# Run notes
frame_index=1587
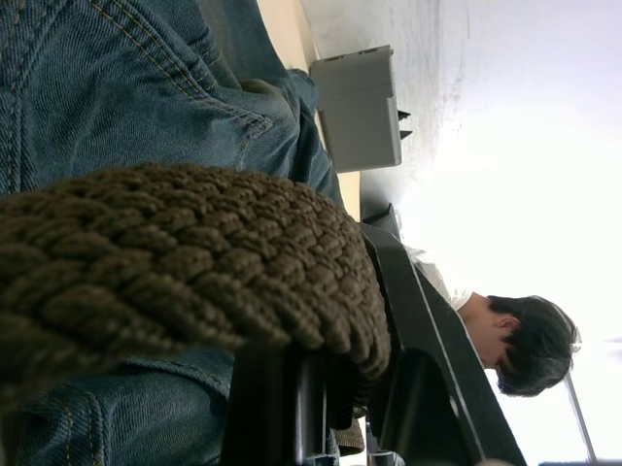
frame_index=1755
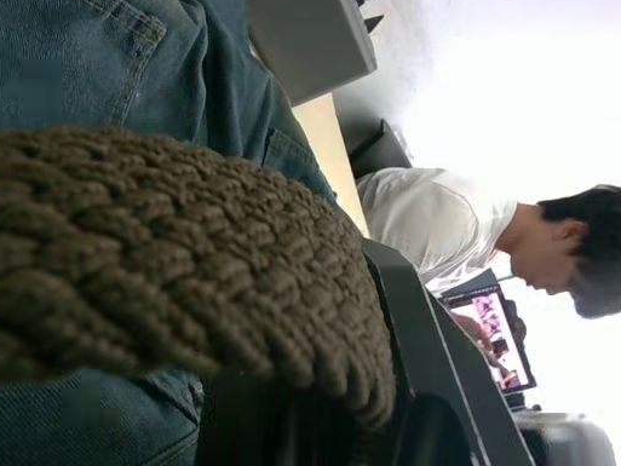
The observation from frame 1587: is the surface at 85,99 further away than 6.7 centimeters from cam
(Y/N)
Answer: Y
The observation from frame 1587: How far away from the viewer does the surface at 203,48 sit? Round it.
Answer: Depth: 21 centimeters.
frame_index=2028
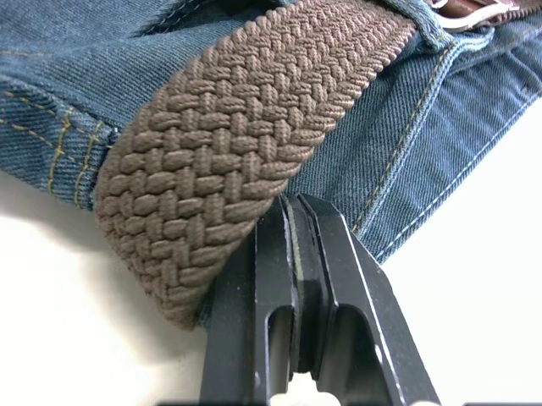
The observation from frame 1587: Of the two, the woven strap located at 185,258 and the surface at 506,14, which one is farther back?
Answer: The surface at 506,14, it's more distant.
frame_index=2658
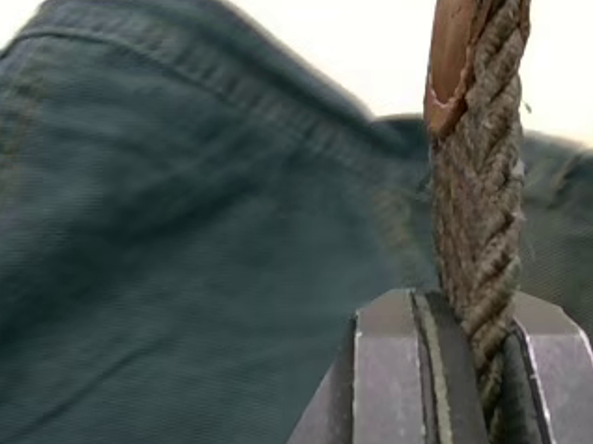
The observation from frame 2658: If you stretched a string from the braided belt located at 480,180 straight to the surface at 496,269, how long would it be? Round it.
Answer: Approximately 1 centimeter.
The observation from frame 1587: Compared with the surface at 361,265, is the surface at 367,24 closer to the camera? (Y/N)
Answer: N
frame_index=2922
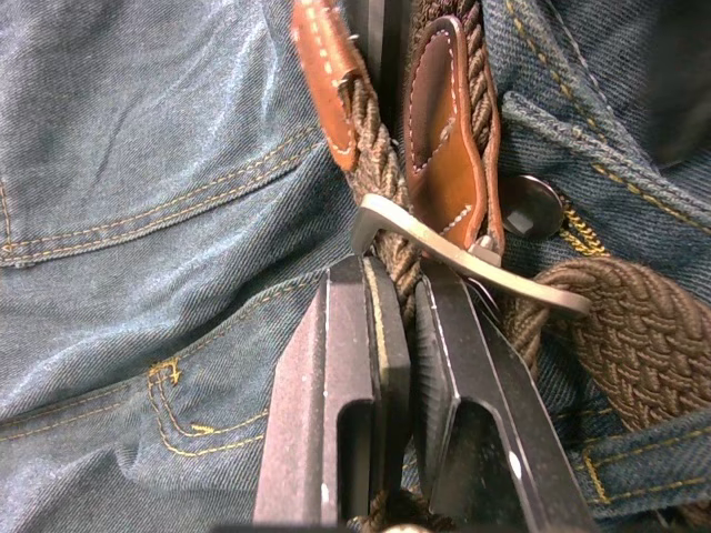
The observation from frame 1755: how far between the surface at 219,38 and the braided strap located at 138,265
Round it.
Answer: It's about 32 centimeters.
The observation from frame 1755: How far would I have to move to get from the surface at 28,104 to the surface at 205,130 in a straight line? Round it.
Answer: ~14 centimeters
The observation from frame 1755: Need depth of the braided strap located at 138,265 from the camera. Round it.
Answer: 5 centimeters from the camera.
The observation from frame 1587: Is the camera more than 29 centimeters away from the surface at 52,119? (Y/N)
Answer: N
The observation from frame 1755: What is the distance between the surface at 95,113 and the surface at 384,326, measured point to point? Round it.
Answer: Estimated: 20 centimeters.
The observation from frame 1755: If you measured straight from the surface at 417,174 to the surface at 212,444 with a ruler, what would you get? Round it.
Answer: Looks like 100 centimeters.
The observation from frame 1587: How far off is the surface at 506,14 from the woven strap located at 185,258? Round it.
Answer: About 73 centimeters.
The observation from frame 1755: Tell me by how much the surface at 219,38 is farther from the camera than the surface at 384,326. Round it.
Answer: Roughly 27 centimeters farther from the camera.
